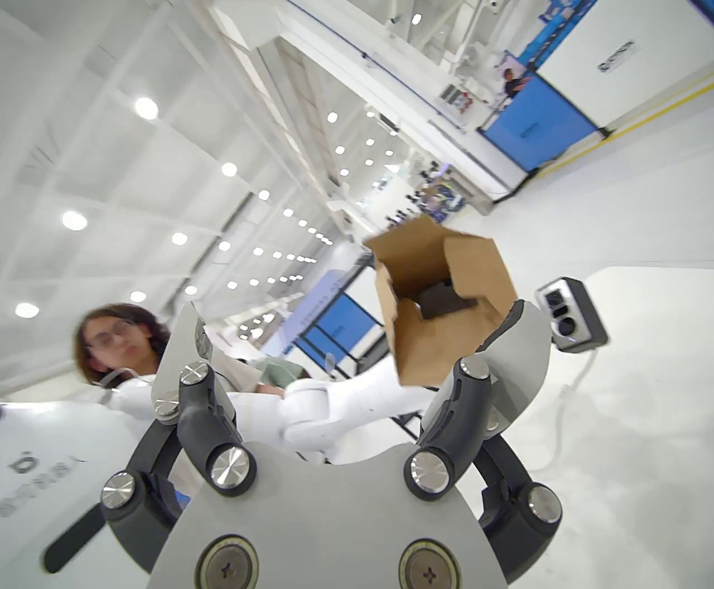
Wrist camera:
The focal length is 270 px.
Depth estimate for point <546, 239>, please. Measure in m. -> 2.32
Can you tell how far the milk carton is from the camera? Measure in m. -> Not in view
Is a carton visible? True or false? -> True
How far does the camera sit from point <321, 32>? Measure in m. -> 2.94
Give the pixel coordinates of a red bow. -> No red bow visible
